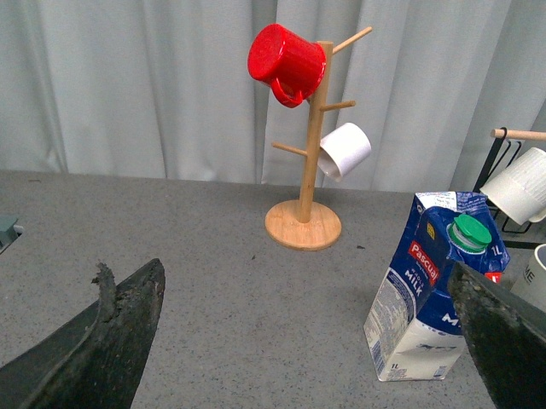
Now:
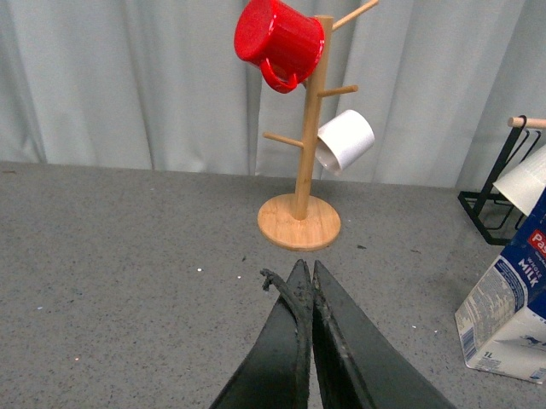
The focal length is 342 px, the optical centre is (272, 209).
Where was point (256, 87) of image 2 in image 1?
[263, 101]
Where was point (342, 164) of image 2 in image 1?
[342, 171]
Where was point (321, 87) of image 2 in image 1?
[322, 102]
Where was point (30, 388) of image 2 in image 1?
hidden
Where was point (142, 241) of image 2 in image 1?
[159, 242]
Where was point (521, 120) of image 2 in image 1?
[502, 132]
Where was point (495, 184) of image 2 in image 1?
[481, 189]
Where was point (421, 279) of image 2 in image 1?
hidden
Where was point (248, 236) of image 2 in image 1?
[257, 237]
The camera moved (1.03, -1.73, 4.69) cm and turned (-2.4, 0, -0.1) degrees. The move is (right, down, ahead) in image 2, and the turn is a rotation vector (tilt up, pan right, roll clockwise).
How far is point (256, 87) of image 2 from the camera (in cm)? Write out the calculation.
In image 1: (263, 101)
Lens distortion: small
Corrected for the turn = (263, 101) rotated by (2.4, 0, 0.1) degrees = (263, 85)
Parallax in x = 263 − 256 = 7 px, too small to triangulate
Depth by eye ≈ 55.8 cm
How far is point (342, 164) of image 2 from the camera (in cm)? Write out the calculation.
In image 1: (342, 171)
Lens distortion: small
Corrected for the turn = (342, 171) rotated by (2.4, 0, 0.1) degrees = (342, 157)
Parallax in y = 157 − 164 = -7 px, too small to triangulate
Depth by eye ≈ 45.5 cm
